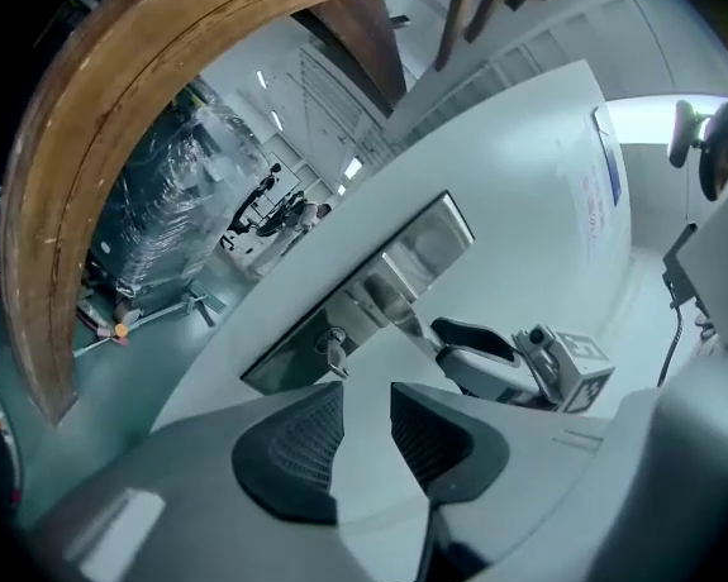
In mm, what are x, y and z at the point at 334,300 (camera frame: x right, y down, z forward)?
(-29, 10, 191)

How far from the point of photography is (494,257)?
225mm

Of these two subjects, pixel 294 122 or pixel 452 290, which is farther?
pixel 294 122

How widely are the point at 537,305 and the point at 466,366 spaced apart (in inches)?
10.67

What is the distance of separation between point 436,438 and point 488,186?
0.261 meters

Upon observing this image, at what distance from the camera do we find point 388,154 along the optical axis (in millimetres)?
2407

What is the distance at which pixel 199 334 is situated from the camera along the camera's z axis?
1033 millimetres

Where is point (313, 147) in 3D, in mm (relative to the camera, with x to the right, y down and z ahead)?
(-1048, -2973, 3348)

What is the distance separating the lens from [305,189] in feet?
12.627

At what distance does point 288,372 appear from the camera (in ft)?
0.682

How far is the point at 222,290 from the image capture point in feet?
4.766

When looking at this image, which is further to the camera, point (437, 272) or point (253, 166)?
point (253, 166)

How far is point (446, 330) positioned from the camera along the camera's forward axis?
0.617 ft

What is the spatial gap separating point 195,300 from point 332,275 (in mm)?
1421

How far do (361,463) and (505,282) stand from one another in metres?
0.428

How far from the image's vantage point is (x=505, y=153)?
0.185m

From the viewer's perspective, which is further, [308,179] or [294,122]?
[308,179]

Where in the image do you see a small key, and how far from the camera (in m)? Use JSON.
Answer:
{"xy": [332, 347], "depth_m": 0.187}
